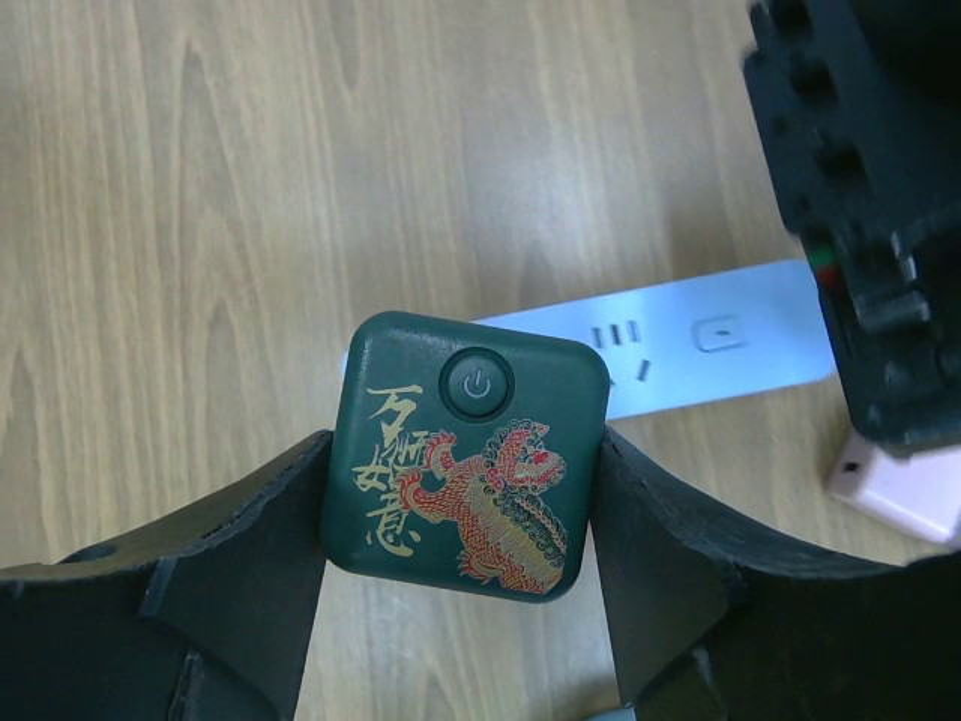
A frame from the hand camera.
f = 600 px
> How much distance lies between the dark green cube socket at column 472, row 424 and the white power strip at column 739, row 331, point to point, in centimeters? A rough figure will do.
13 centimeters.
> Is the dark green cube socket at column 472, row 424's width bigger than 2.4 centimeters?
Yes.
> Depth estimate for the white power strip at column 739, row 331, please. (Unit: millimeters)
207 millimeters.
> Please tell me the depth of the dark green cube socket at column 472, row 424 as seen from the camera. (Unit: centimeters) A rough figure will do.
13 centimeters.
